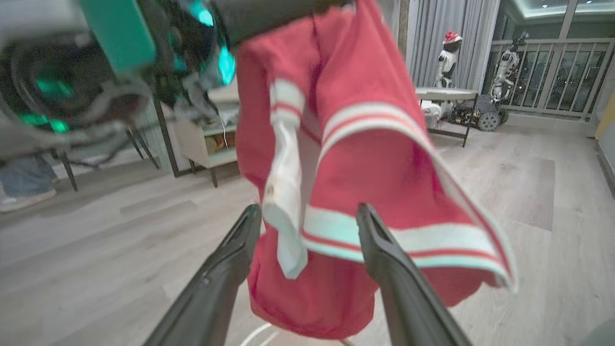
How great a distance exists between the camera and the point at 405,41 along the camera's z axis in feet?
8.71

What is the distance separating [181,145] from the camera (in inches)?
64.81

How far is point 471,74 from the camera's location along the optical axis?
3.18 m

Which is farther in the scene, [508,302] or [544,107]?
[544,107]

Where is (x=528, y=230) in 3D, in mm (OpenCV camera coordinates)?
(936, 241, 1006)

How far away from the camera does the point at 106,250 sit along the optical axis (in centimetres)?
95.3

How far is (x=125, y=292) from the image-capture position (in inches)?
29.91

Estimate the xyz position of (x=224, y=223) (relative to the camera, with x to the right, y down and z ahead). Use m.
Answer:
(-0.373, 0.224, 1.090)

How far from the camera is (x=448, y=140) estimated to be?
7.583 feet

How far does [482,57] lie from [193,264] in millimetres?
3906

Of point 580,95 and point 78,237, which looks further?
point 580,95

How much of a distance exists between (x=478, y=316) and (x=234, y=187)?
1.24 meters

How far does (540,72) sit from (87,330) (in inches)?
174.67

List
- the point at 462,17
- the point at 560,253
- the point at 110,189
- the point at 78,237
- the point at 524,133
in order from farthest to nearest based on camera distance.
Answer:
the point at 462,17, the point at 524,133, the point at 110,189, the point at 78,237, the point at 560,253

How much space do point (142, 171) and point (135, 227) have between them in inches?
32.78

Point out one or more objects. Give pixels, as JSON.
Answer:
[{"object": "hanging cloth", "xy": [346, 168]}]

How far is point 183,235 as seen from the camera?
1.03 m

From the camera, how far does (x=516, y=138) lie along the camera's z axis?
2.39m
